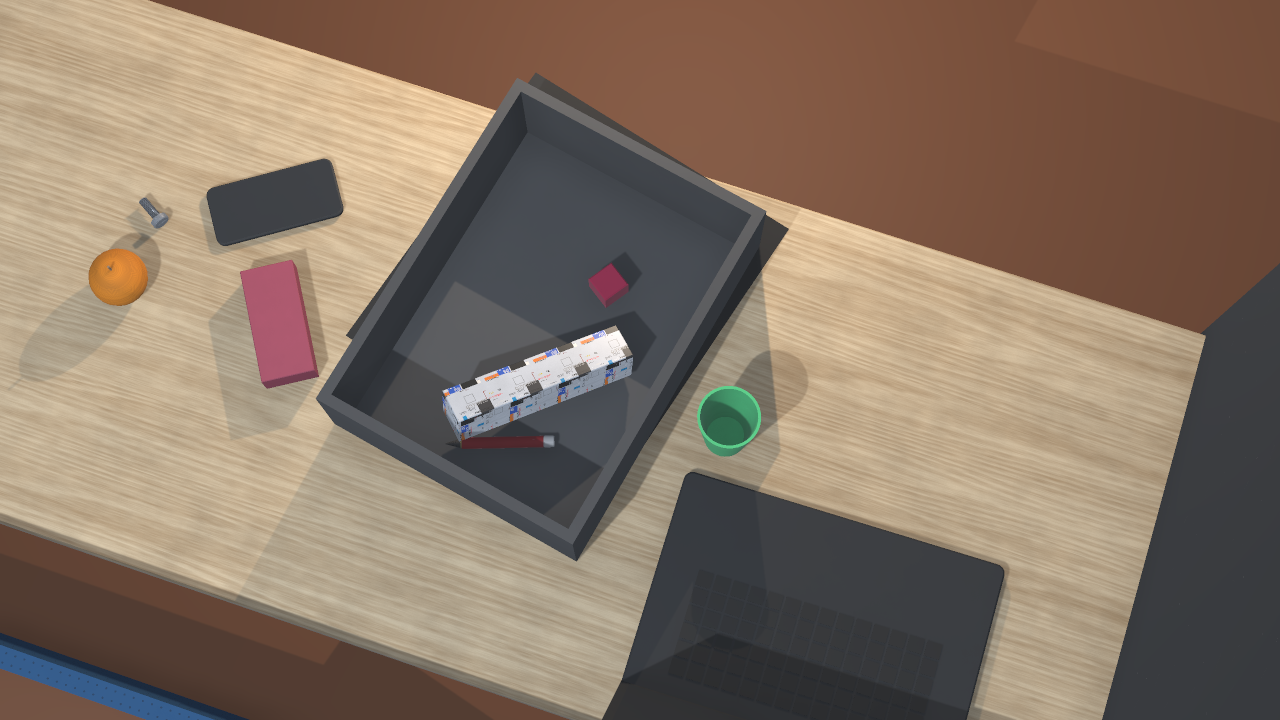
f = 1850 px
[request] Camera-to-cube near (608, 285) range, in centimeters? A rough figure will do. Number only.
[reply] 198
[request] From the viewpoint of this shot, is the phone near (274, 202) under 100 centimeters away? Reply YES or NO.
[reply] NO
[request] What depth does the camera see the bolt near (156, 216) at, in centimeters? A rough figure will do. Number only.
[reply] 202
[request] What's the z-distance of point (834, 550) from the camera, in centimeters? A rough figure will do. Number only.
[reply] 194
[request] Calculate the distance from point (834, 550) to the laptop near (802, 617). In centimeters, please. A rough figure will do. Number only.
[reply] 8
[request] Estimate the camera's range to the laptop near (802, 617). In centimeters, please. A rough figure will do. Number only.
[reply] 192
